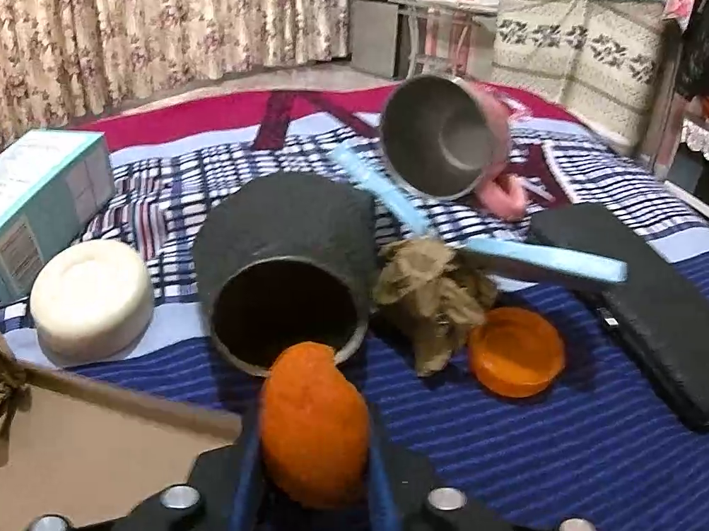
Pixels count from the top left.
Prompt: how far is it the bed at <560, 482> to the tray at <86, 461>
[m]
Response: about 0.170 m

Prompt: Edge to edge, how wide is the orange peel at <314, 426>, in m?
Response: about 0.027 m

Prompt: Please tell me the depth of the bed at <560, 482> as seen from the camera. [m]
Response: about 0.129 m

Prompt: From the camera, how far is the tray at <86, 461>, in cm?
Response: about 13.6 cm

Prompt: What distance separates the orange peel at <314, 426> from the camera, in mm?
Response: about 97 mm

